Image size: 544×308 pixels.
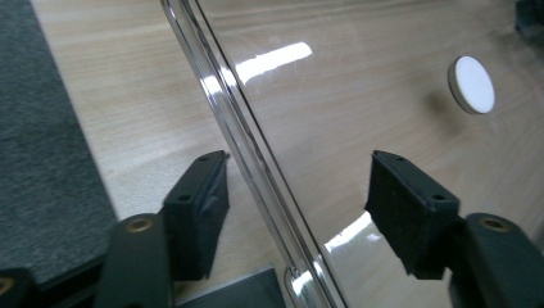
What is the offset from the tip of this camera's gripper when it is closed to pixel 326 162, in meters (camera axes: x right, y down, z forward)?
(0.016, -0.004, 0.016)

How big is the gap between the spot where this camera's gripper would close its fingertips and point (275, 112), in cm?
3.3

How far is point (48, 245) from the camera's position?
60.0 centimetres

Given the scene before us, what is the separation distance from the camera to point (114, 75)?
0.110 metres

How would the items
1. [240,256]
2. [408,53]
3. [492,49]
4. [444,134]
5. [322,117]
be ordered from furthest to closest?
[492,49] > [408,53] > [444,134] > [322,117] > [240,256]

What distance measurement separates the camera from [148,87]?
0.113 m

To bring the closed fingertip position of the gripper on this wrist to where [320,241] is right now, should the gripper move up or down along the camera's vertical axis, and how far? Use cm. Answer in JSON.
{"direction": "down", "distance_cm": 2.8}

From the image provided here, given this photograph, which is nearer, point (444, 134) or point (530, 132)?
point (444, 134)

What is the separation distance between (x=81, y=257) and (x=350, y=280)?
702 mm

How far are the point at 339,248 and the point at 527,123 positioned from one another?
0.671 ft

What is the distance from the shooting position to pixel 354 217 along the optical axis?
0.401ft

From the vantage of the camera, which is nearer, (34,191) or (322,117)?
(322,117)

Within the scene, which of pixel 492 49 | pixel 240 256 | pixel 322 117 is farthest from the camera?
pixel 492 49

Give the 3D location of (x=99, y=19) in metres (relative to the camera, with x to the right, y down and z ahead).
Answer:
(-0.073, -0.057, 0.117)

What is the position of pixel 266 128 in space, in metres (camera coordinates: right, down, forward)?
(-0.003, -0.011, 0.125)

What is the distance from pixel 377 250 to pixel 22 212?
0.773 meters

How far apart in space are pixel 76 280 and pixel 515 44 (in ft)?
1.205

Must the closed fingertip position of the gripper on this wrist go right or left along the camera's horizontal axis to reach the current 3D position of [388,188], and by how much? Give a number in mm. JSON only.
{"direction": "right", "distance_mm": 24}

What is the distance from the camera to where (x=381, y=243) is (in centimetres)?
12.2

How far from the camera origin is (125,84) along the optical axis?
0.110 metres

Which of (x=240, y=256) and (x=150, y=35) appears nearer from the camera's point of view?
(x=240, y=256)

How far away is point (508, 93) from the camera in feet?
0.728

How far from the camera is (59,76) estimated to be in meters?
0.746

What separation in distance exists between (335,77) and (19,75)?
2.954 ft

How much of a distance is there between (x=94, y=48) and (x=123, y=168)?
0.174ft

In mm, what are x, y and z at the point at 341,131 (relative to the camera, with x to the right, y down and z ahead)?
(35, -11, 141)

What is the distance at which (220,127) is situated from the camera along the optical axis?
0.385ft
